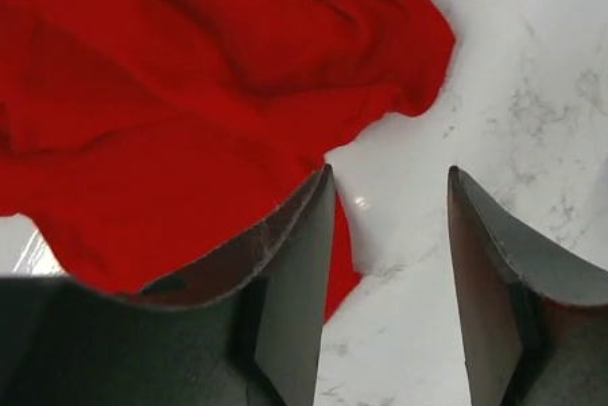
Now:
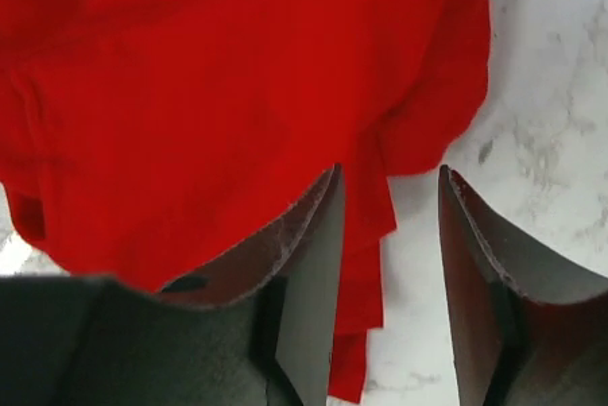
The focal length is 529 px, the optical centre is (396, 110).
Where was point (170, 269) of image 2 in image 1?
hidden
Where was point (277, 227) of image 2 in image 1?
on the gripper
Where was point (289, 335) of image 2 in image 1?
on the gripper
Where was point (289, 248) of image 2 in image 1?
on the gripper
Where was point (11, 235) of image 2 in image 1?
hidden
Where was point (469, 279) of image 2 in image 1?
on the gripper
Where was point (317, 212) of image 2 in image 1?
on the gripper
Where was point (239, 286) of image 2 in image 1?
on the gripper
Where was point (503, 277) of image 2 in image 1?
on the gripper
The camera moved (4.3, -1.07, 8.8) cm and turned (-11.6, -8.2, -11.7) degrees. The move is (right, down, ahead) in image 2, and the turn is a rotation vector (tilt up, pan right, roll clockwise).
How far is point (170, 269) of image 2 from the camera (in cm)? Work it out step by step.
Same point in image 1: hidden, so can't triangulate
Depth ≈ 25.2 cm
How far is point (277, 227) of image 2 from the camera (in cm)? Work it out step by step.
Same point in image 1: it moves with the camera, so can't triangulate
Depth ≈ 10.3 cm
